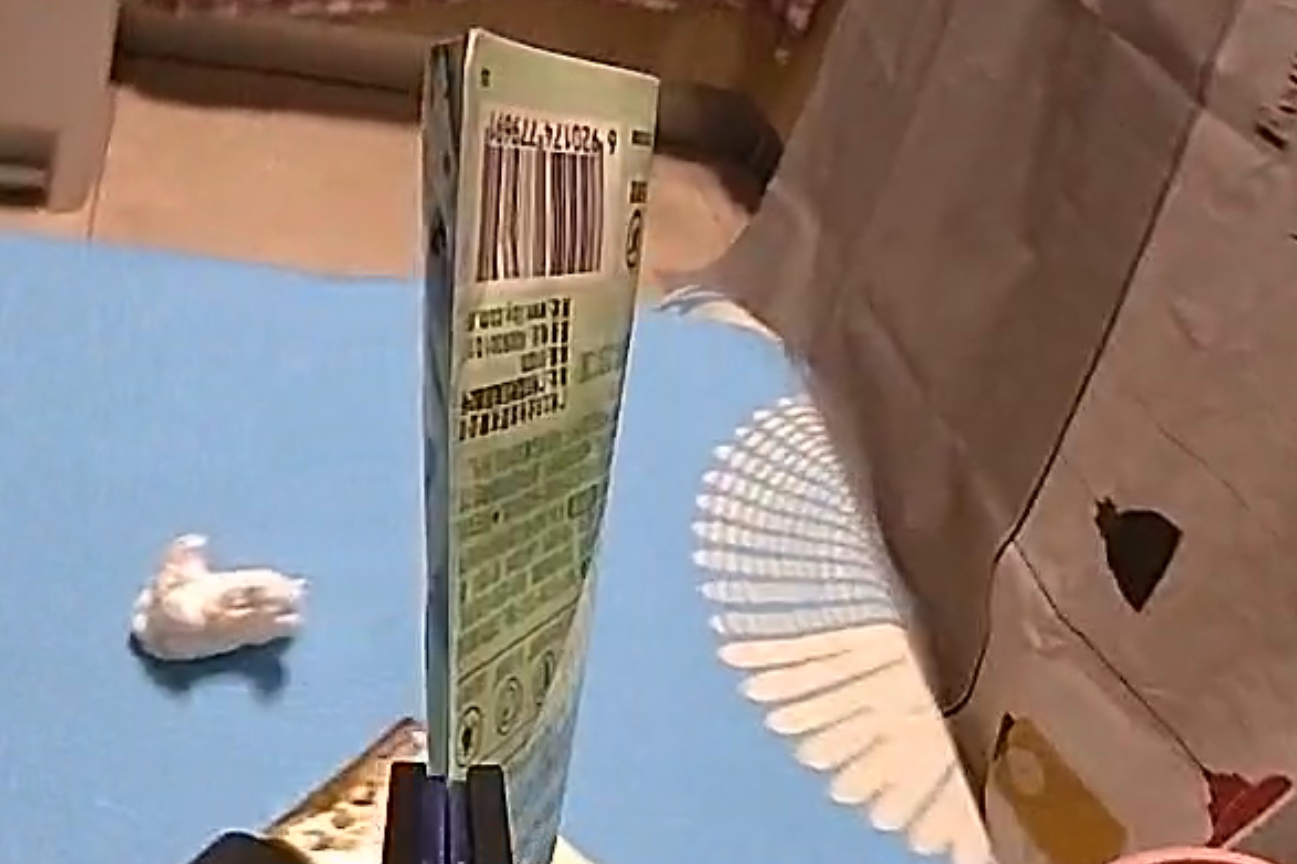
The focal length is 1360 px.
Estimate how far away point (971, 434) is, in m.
0.853
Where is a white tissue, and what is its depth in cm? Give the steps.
Location: (197, 613)
Opposite edges: (146, 583), (273, 640)
Span in the image = sqrt((273 - 146)^2 + (640 - 583)^2) = 139 px
Actual span: about 3.7 cm
Distance from the camera = focal length * actual span / span in the image = 1360 * 3.7 / 139 = 36.2 cm
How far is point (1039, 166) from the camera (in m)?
0.812
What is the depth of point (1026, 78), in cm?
82.9
